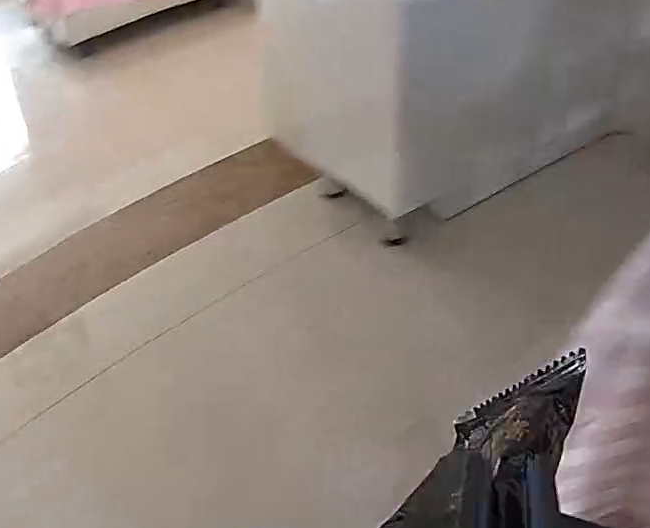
What's the distance between the surface at 328,302 and the surface at 140,75? Tell me briefly. ~1.42 m
Are the camera and the surface at 352,116 less than 0.87 m apart? No.
The surface at 174,126 — depth? Tell me briefly. Estimated at 1.84 m.
Find out if the surface at 208,456 is farther than 0.5 m from the camera Yes.
